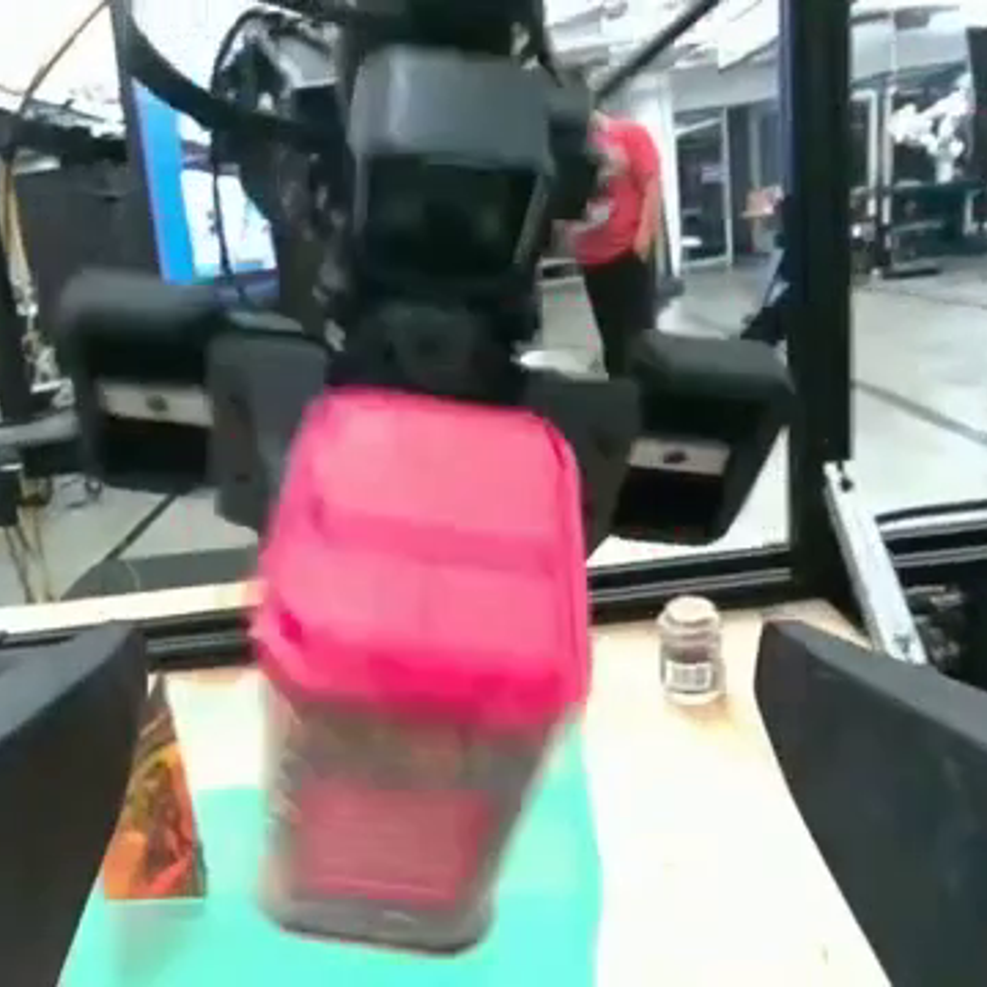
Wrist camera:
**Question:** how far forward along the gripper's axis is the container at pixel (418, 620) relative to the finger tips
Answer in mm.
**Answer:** Approximately 16mm

